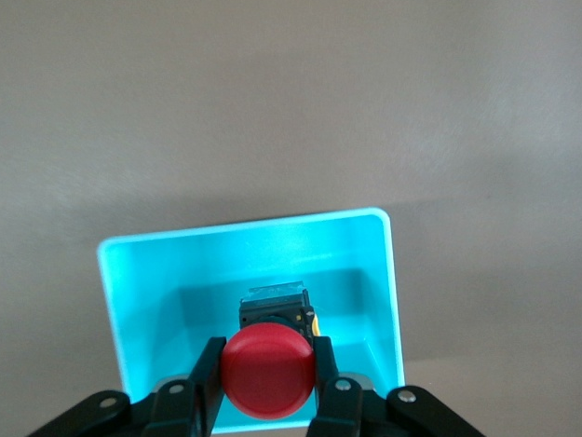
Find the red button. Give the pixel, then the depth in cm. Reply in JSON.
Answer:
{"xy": [267, 373], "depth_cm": 13.6}

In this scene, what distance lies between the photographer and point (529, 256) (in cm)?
23.7

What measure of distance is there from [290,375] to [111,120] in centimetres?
20.2

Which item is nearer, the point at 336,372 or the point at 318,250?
the point at 336,372

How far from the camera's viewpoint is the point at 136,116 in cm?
23.9

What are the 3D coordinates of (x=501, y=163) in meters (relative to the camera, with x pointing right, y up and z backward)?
(0.136, 0.036, -0.232)

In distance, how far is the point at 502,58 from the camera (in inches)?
8.86

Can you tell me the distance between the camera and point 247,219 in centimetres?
24.3

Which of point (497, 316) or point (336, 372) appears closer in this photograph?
point (336, 372)

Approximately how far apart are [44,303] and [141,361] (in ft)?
0.375

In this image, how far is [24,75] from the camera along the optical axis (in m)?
0.240

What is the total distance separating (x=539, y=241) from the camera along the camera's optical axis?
23.6 cm

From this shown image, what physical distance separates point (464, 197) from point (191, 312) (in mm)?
200

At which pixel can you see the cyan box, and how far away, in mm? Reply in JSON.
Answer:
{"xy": [141, 301], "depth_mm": 202}

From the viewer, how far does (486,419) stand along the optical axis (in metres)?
0.250

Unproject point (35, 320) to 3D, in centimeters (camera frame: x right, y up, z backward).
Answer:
(-18.4, -7.3, -25.8)

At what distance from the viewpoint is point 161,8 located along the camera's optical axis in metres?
0.232

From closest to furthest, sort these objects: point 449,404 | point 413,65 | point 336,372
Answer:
point 336,372
point 413,65
point 449,404

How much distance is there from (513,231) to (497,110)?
79mm
